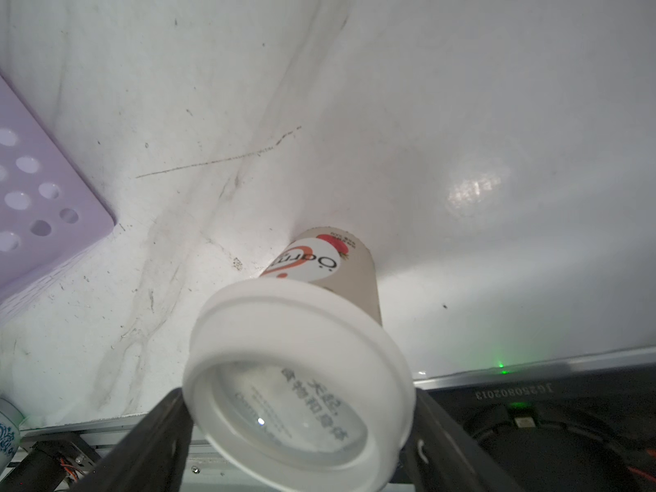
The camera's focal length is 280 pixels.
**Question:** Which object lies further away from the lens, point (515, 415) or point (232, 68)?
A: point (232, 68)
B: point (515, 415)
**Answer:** B

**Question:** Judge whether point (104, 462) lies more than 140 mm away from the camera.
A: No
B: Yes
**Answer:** A

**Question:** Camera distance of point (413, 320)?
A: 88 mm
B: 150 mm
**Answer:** B

